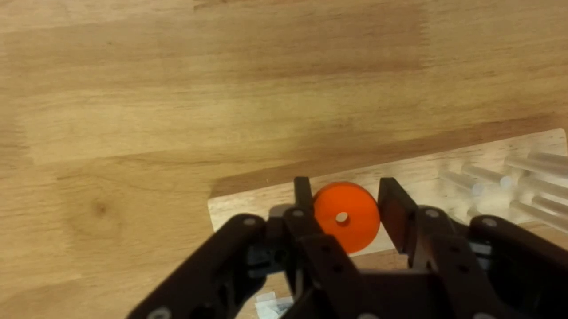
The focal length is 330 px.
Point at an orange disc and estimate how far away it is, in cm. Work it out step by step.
Position in the image: (348, 222)
Endpoints: (321, 188), (374, 238)
Span in the image = sqrt((374 - 321)^2 + (238 - 188)^2) = 73 px
True span: about 3.8 cm
Depth = focal length * true span / span in the image = 330 * 3.8 / 73 = 17.2 cm
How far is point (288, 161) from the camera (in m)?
0.204
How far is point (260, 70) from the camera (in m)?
0.194
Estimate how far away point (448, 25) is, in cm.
19.2
